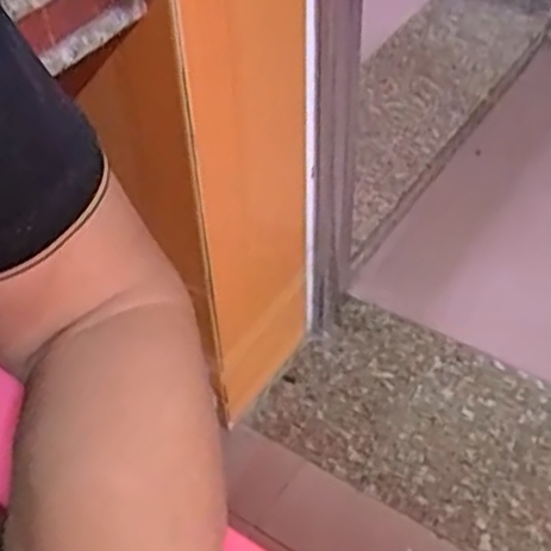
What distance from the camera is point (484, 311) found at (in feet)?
5.09

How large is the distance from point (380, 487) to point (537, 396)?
0.23 metres

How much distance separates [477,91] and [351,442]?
26.31 inches

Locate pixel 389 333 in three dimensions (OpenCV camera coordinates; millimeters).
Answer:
(148, 75, 1037)

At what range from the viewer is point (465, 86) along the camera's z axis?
1310mm

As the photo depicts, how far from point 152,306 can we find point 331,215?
1.909 ft

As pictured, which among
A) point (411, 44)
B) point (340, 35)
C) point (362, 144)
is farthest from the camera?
point (411, 44)

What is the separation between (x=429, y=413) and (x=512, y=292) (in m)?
0.61

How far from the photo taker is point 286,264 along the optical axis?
84.8 centimetres

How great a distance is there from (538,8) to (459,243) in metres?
0.43

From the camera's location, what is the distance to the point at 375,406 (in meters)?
0.96

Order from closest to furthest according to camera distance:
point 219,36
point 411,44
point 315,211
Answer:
point 219,36 → point 315,211 → point 411,44

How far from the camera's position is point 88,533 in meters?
0.27

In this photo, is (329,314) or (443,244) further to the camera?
(443,244)

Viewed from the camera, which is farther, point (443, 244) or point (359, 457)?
point (443, 244)

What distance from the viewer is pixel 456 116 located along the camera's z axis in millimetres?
1295

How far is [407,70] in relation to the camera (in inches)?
52.81

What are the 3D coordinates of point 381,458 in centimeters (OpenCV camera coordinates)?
(12.0, 20.7, 91.9)

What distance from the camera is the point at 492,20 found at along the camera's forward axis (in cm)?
144.9

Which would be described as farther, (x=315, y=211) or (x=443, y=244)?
(x=443, y=244)

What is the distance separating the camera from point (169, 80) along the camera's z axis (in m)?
0.58

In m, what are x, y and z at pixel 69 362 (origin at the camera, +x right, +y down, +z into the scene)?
(-0.083, 0.035, 0.320)

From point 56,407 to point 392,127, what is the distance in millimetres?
983
